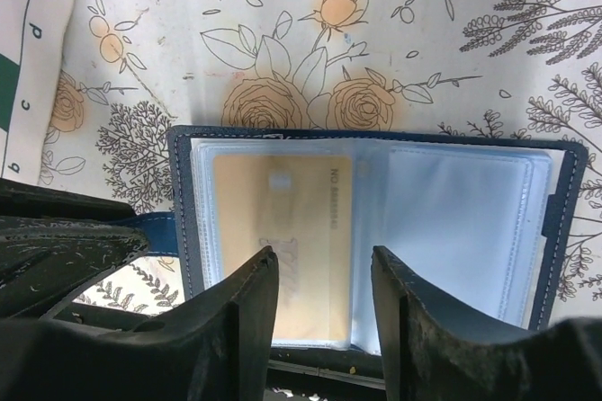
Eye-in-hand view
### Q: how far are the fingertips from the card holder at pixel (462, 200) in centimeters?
5.5 centimeters

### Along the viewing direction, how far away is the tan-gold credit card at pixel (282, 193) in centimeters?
15.2 centimeters

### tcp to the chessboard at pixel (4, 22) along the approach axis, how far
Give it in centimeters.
9.7 centimeters

